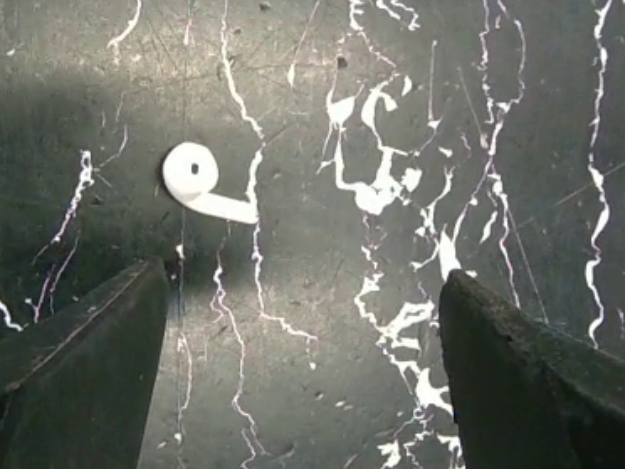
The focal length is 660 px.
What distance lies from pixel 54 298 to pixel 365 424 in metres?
0.111

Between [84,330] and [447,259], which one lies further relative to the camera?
[447,259]

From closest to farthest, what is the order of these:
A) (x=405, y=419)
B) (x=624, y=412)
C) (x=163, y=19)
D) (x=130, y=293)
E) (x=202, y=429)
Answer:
(x=624, y=412) → (x=130, y=293) → (x=163, y=19) → (x=202, y=429) → (x=405, y=419)

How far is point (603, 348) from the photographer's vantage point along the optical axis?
261 millimetres

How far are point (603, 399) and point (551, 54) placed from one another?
0.605ft

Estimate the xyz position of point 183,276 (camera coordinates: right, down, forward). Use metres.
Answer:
(-0.039, 0.013, 0.201)

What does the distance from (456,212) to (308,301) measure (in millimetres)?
60

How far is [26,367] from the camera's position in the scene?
0.085 metres

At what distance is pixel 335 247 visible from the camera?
0.215 meters

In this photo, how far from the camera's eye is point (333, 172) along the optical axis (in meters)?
0.210

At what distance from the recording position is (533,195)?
237 millimetres

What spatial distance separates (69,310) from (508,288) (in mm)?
172

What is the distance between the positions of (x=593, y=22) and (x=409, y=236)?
104mm

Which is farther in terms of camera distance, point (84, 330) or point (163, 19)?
point (163, 19)

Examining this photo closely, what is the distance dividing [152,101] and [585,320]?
0.590ft

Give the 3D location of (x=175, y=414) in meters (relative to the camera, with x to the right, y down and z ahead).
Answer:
(-0.043, 0.056, 0.208)

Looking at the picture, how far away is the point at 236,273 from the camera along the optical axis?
20.6 cm

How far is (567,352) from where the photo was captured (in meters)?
0.094

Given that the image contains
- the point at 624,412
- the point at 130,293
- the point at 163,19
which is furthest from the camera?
the point at 163,19

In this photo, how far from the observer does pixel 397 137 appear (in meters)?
0.215

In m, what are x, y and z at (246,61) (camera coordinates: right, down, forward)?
(-0.020, -0.052, 0.195)

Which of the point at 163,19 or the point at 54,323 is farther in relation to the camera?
the point at 163,19

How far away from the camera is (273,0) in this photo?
194 mm
